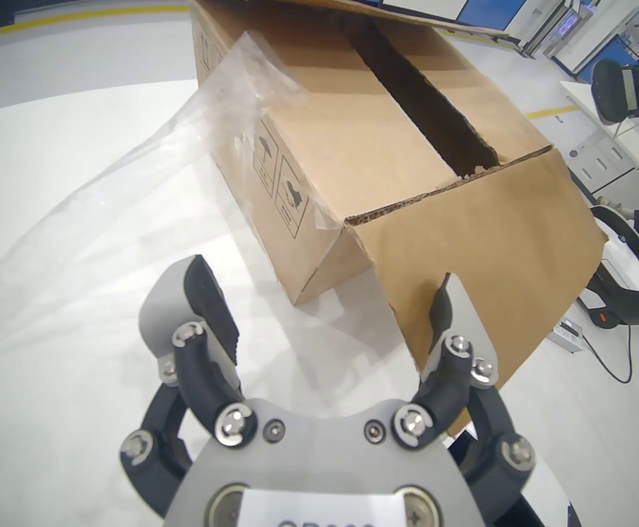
**the depth at the spot at pixel (371, 42), in metres? Round it.**
About 0.25 meters

**How far is the spot at pixel (556, 366) from where the picture was taken, in metres? Round it.**
About 1.13 meters

**which one closer to camera, the spot at pixel (388, 514) or the spot at pixel (499, 70)?**
The spot at pixel (388, 514)

**Need to know how much deeper the spot at pixel (529, 100) is than the spot at pixel (338, 169). I need it in metres. Round it.**
About 2.58 meters

**Please report the distance between the lens and the spot at pixel (249, 137). I need it in metres. Round it.**
About 0.17 meters

**distance from the spot at pixel (529, 100) to the spot at pixel (499, 70), in metres? Round it.**
About 0.59 meters

**What is the distance between the spot at pixel (556, 366) and the spot at pixel (249, 137), measured point to point, in metres? Round it.**
About 1.67 meters

